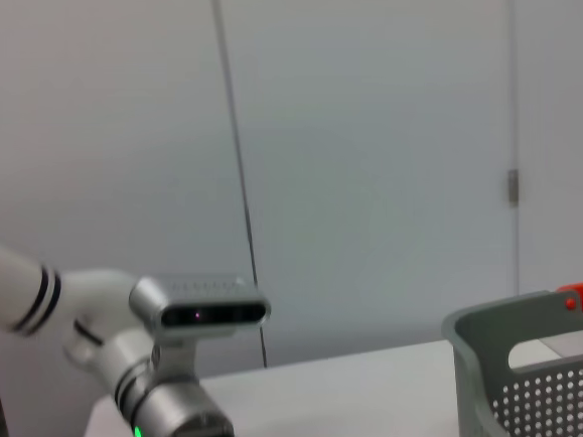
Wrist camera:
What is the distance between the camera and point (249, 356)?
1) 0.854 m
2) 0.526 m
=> 1
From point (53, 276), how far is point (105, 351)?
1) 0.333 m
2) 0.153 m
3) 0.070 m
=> 3
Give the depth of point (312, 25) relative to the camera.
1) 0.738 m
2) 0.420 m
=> 1
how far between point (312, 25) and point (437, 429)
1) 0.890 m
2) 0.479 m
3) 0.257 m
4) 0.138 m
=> 2
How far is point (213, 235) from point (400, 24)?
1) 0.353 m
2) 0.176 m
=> 1
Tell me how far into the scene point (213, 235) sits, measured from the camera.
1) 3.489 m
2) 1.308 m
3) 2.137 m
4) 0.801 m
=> 4
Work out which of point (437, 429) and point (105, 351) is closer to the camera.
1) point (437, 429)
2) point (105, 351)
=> 2
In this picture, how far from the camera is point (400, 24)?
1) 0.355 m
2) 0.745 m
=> 2
